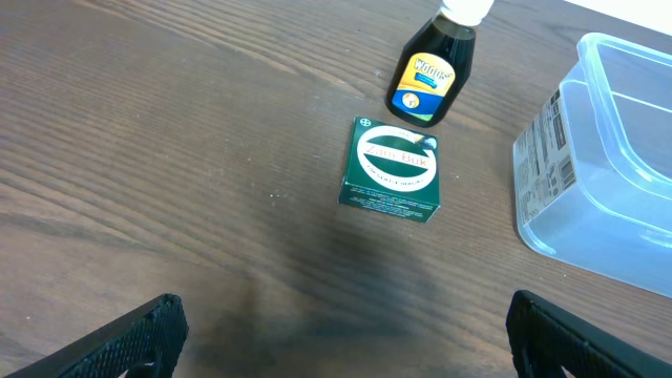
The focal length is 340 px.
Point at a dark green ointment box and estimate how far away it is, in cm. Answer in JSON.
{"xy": [391, 177], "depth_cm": 22.3}
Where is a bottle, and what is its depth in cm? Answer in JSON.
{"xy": [433, 71], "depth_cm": 24.9}
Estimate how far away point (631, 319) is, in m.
0.228
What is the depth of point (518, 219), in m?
0.250
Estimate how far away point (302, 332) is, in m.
0.187
